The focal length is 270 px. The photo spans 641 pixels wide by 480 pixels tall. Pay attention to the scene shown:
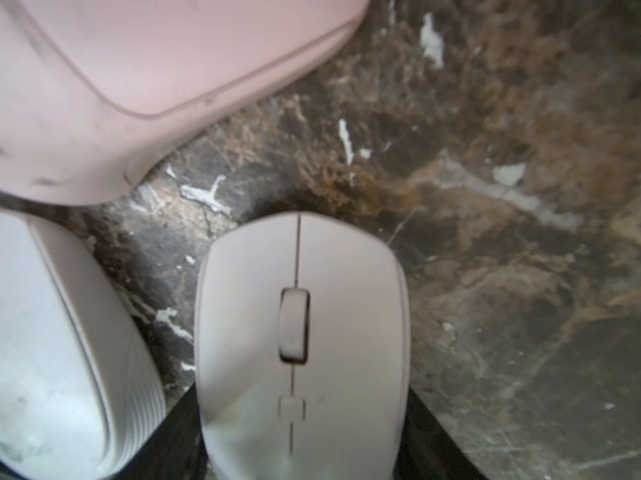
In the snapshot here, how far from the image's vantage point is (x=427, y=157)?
2.82 inches

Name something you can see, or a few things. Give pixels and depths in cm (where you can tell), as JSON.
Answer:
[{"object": "marble table", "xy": [500, 290], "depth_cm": 8.5}, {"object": "white mouse", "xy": [300, 340]}]

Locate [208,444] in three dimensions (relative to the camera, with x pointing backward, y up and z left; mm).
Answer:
(-68, -49, 29)

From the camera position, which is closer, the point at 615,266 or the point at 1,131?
the point at 1,131

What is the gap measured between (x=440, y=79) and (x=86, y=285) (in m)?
0.110

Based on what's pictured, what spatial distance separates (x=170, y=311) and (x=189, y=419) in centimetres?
3.6

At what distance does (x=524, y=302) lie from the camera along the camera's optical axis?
0.086 m

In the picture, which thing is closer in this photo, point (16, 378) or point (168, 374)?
point (16, 378)

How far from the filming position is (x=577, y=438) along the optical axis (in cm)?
10.4

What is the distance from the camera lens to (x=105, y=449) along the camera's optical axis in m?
0.078

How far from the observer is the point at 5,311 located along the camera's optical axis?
6.7 cm

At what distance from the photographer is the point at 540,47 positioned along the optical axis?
0.207ft

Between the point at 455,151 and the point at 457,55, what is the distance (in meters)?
0.020

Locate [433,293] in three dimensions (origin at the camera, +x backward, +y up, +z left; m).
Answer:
(-0.086, -0.015, -0.034)

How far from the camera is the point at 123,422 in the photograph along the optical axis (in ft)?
0.266

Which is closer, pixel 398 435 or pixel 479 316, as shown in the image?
pixel 398 435

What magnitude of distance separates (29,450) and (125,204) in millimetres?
75

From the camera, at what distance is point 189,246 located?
0.083m
